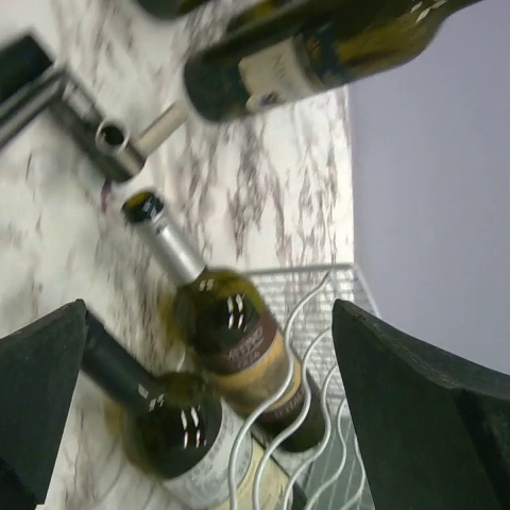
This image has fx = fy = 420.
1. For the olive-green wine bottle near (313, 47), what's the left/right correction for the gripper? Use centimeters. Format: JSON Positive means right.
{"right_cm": 7.5}
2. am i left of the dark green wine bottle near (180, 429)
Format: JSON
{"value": false}
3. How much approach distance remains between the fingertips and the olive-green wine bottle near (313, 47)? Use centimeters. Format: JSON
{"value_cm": 24.3}
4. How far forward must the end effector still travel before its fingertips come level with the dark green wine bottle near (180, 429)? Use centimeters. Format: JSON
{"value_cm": 0.5}
